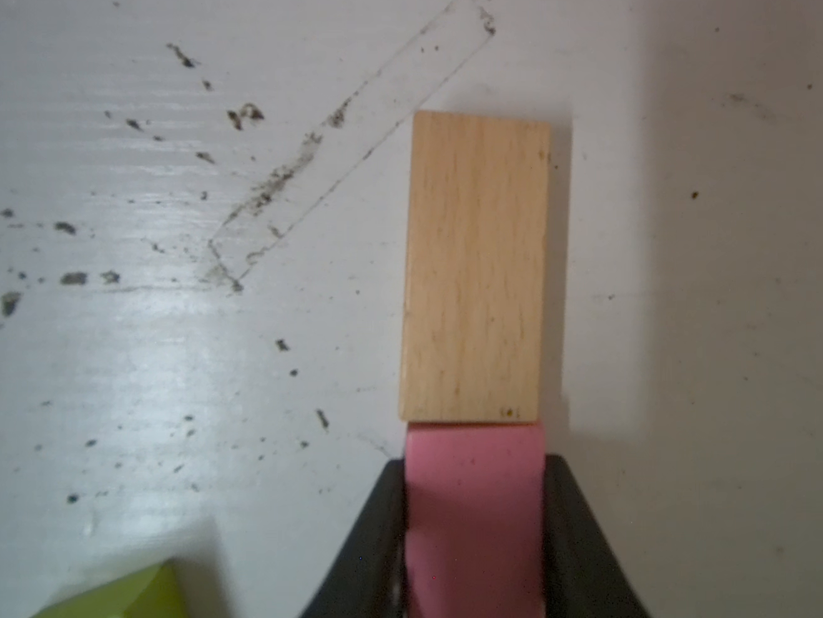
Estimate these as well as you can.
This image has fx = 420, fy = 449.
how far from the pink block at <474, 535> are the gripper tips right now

The pink block at <474, 535> is 1.3 centimeters away.

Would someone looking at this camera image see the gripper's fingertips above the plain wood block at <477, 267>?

No.

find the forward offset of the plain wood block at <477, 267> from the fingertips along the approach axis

1.2 centimeters in the pointing direction.

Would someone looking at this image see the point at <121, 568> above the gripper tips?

No.

